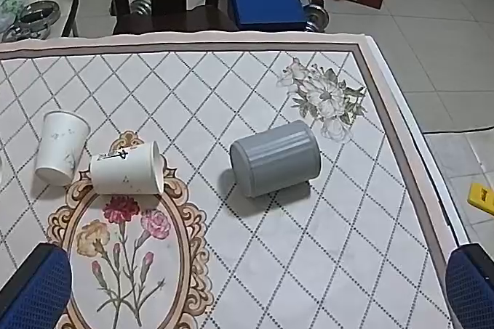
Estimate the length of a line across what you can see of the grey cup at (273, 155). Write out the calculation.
Real size ≈ 8.2 cm
Edge pixels: (266, 131), (284, 190)
Size in pixels = √((284 − 266)² + (190 − 131)²) = 62 px
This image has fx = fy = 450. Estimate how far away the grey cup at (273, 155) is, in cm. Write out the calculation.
Distance = focal length × real size ÷ size in pixels = 450 × 8.2 ÷ 62 = 59.5 cm
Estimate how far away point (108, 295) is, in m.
0.497
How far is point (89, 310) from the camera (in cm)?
48.1
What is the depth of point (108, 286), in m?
0.506
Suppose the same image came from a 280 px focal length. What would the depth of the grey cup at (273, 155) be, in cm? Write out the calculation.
Distance = focal length × real size ÷ size in pixels = 280 × 8.2 ÷ 62 = 37.0 cm
